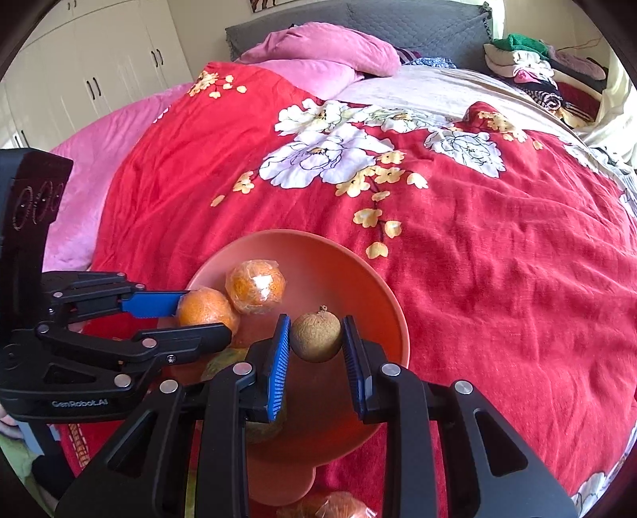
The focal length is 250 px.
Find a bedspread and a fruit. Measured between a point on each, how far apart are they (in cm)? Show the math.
Bedspread: at (501, 238), depth: about 14.3 cm
Fruit: at (315, 335), depth: about 10.6 cm
Offset across the image: about 14.7 cm
Depth offset = 14.3 - 10.6 = 3.7 cm
Straight-line distance = sqrt(offset across the image^2 + depth offset^2) = sqrt(14.7^2 + 3.7^2) = 15.2 cm
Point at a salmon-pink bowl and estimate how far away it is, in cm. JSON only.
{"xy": [321, 272], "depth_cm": 15.3}
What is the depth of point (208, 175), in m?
0.312
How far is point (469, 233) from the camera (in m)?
0.151
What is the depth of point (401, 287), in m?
0.147
